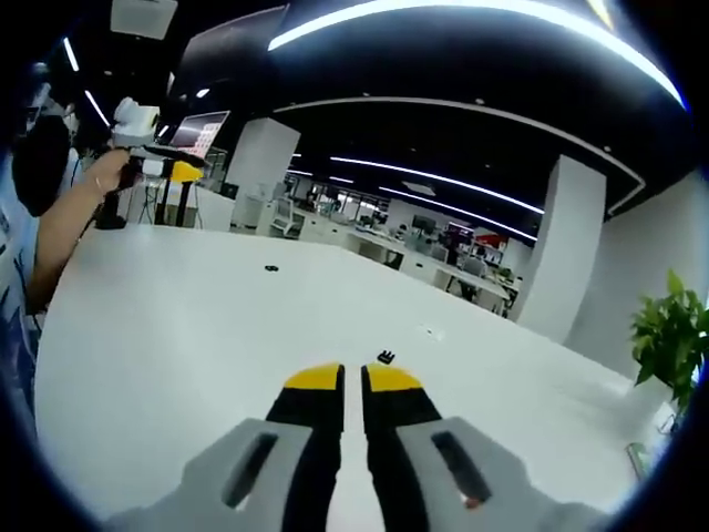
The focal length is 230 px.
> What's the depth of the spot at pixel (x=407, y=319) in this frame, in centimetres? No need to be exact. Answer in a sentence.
The spot at pixel (x=407, y=319) sits 49 centimetres from the camera.
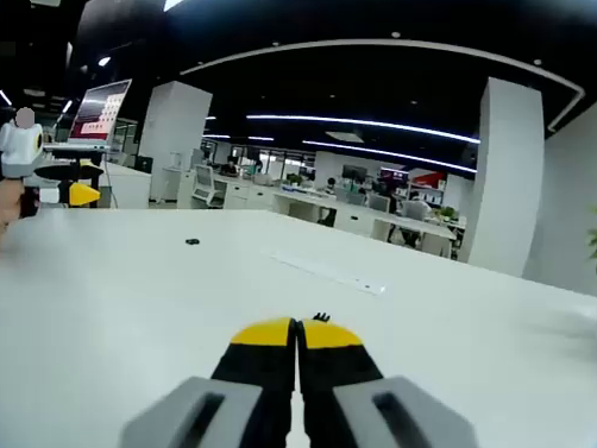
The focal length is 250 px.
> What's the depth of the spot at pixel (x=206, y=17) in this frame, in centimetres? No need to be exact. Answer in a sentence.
The spot at pixel (x=206, y=17) sits 201 centimetres from the camera.
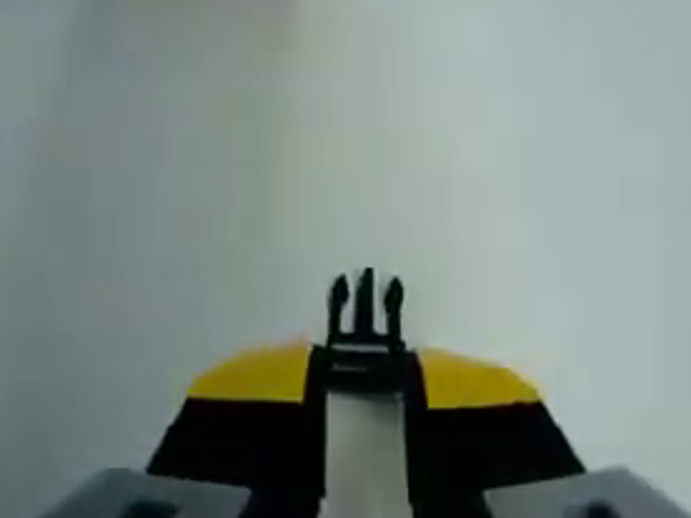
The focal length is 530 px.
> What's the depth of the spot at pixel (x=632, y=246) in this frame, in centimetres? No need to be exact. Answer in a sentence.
The spot at pixel (x=632, y=246) sits 15 centimetres from the camera.
